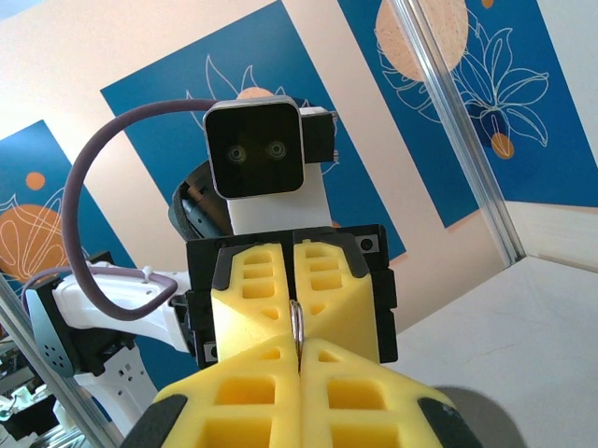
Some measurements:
Query: What is the distance between the camera and the spot at pixel [149, 35]?
Result: 28.5 inches
Query: What is the distance between the camera and the spot at pixel [178, 191]?
Result: 10.0 inches
Query: What is the distance between the camera and the spot at pixel [96, 112]?
Result: 28.6 inches
Query: What is the distance between the camera and the spot at pixel [349, 375]?
Result: 2.8 inches
